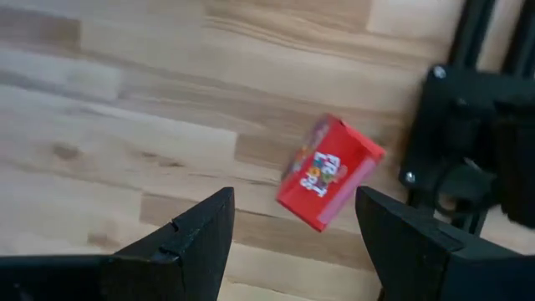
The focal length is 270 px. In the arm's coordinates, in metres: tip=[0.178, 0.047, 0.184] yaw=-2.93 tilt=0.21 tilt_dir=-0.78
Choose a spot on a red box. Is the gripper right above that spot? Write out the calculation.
Red box: pixel (337, 158)
Spot straight below the gripper: (302, 154)
Gap right in the picture ≈ 0.023 m
Gap up in the picture ≈ 0.000 m
Picture right, in the arm's axes = (cos(yaw), sin(yaw)) = (cos(-2.93), sin(-2.93)) = (-0.978, -0.210)
Picture up, in the arm's axes = (-sin(yaw), cos(yaw)) = (0.210, -0.978)
Move = gap right × picture right + gap up × picture up = 0.023 × (-0.978, -0.210) + 0.000 × (0.210, -0.978) = (-0.022, -0.005) m
Goal = tip + move = (0.178, 0.047) + (-0.022, -0.005) = (0.156, 0.042) m
Distance to move = √((-0.022)² + (-0.005)²) = 0.023 m
Lined up (within 0.02 m)? 0.023 ≥ 0.02, so no
